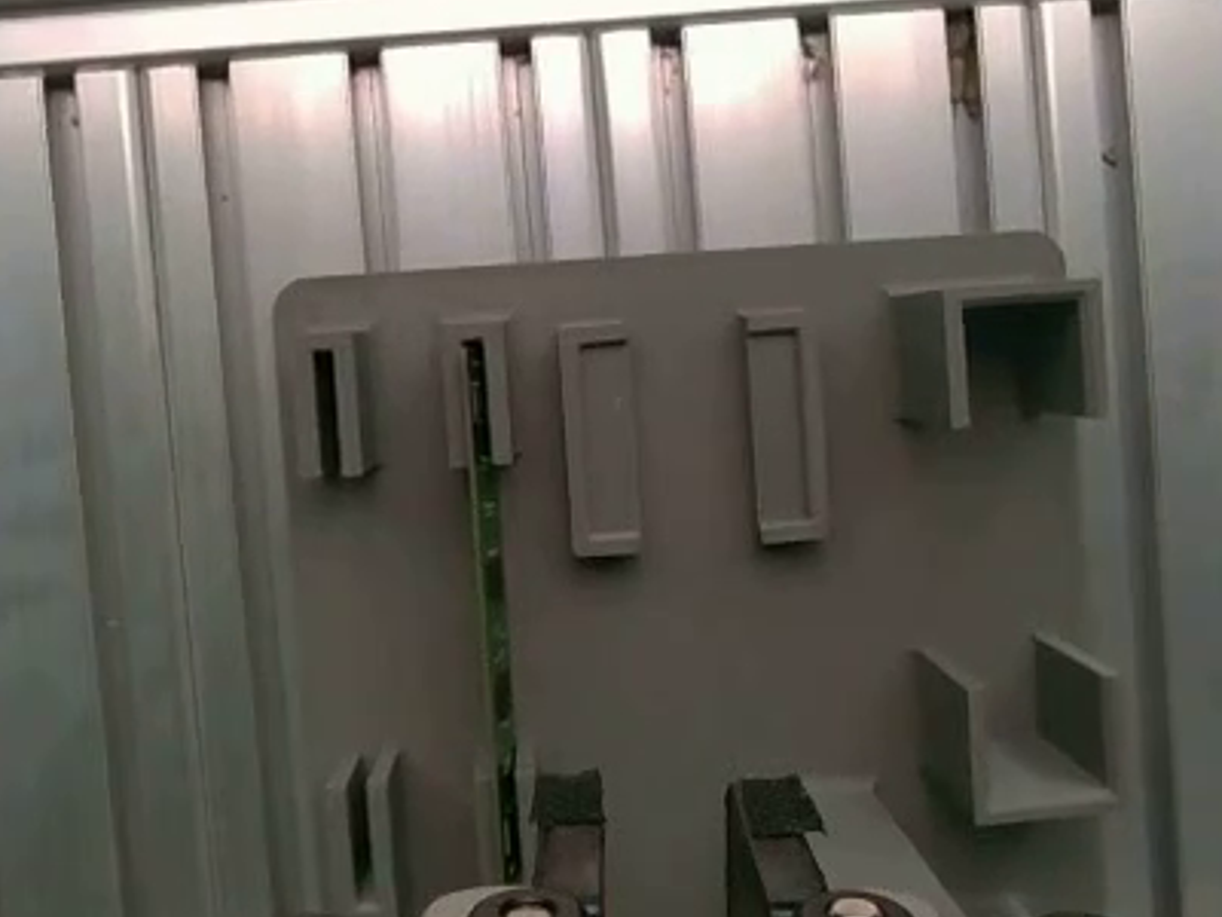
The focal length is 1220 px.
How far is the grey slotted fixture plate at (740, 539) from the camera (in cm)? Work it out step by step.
Physical span ~ 20.0 cm
Edge pixels: (302, 687), (1064, 639)
Apparent span = sqrt((1064 - 302)**2 + (687 - 639)**2) = 764 px
Depth = focal length * physical span / apparent span = 1220 * 20.0 / 764 = 31.9 cm
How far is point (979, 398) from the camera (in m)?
0.318
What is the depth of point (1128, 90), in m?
0.325
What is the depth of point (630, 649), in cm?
31.5
